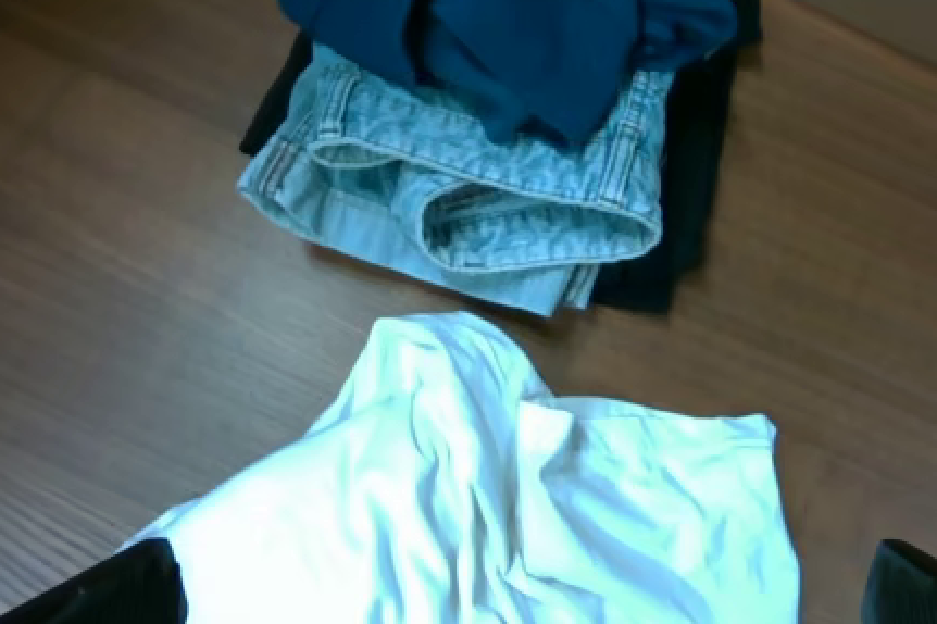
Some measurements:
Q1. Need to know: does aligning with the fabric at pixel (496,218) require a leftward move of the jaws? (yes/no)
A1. yes

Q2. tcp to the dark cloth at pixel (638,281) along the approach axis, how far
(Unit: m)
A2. Close to 0.322 metres.

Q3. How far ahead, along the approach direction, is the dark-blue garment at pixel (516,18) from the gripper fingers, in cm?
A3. Approx. 31.2 centimetres.

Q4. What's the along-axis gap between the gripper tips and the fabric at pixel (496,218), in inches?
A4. 12.3 inches from the fingertips.

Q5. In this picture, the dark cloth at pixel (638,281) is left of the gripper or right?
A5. Right for the dark cloth at pixel (638,281).

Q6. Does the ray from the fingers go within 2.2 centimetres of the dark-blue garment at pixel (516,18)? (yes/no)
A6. no

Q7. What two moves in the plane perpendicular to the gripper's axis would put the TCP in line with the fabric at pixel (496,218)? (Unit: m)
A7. To center the fabric at pixel (496,218) on the tool axis, the gripper moves 0.019 metres to the left and 0.049 metres down.

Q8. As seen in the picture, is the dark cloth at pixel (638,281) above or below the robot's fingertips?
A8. The dark cloth at pixel (638,281) appears above the robot's fingertips in the picture.

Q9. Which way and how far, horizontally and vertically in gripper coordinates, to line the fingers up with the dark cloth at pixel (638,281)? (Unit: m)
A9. It's 0.065 metres to the right and 0.091 metres down in the gripper's frame.

